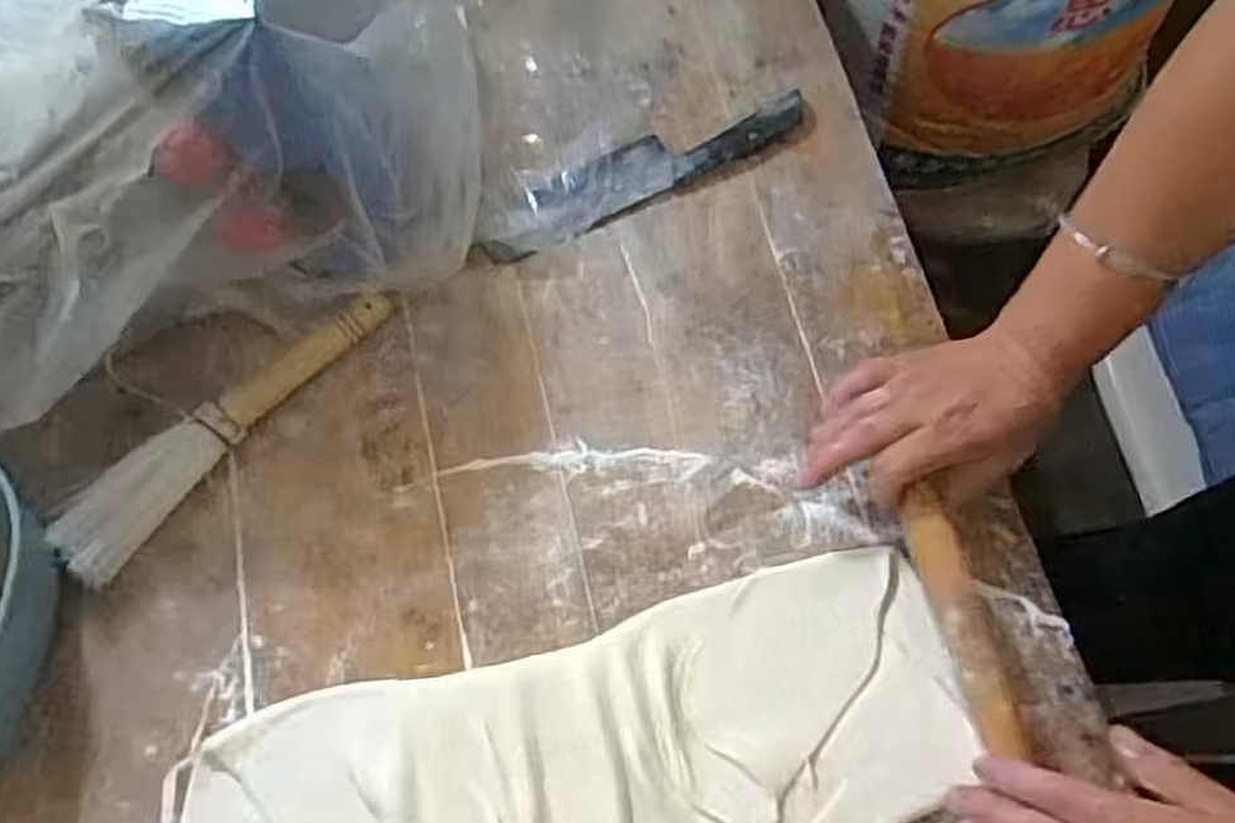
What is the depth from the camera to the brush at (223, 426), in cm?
60.9
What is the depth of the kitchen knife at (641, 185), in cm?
68.4
